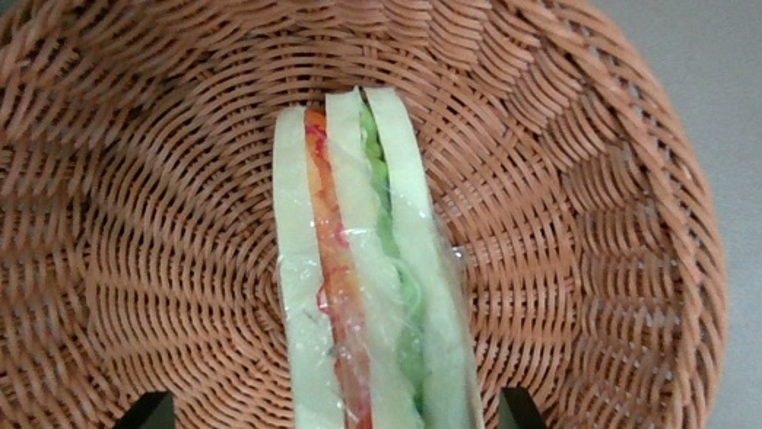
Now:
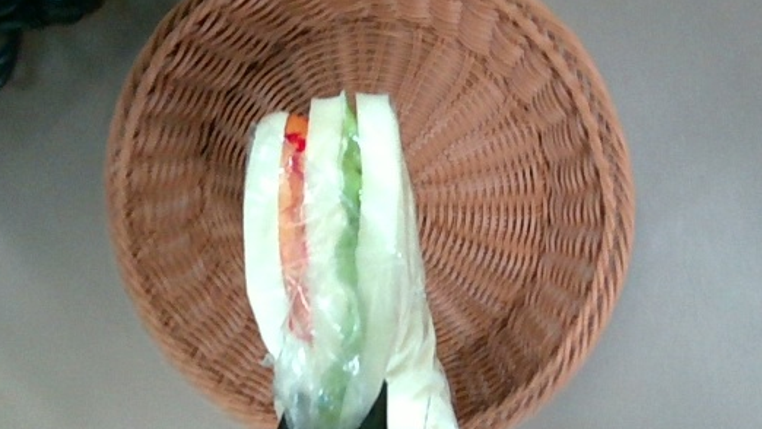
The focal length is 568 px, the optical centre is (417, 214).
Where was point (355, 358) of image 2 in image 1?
moved
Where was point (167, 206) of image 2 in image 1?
[23, 331]
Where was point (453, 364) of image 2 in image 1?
out of view
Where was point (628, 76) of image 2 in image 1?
[670, 81]
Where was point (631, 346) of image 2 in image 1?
out of view
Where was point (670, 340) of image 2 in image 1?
out of view
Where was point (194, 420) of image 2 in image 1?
out of view
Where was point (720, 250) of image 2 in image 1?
out of view
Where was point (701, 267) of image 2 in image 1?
out of view
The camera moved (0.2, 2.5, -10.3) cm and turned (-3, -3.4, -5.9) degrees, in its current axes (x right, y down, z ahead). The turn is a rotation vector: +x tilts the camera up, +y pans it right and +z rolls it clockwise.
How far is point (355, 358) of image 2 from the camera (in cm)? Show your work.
Same point in image 1: it moved, so can't triangulate
Depth ≈ 13.3 cm
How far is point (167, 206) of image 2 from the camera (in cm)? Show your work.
Same point in image 1: (23, 331)
Lens distortion: small
Corrected for the turn = (23, 331) rotated by (3, 3.4, 5.9) degrees = (66, 259)
Shift in x = 66 − 167 = -101 px
Pixels from centre = 66 − 417 = -351 px
Depth = (focal length × move right − pixels from centre × move ahead) ÷ shift = (568 × 0.2 − (-351) × (-10.3)) ÷ (-101) = (113.6 − 3615.3) ÷ (-101) = -3501.7 ÷ (-101) = 34.7 cm
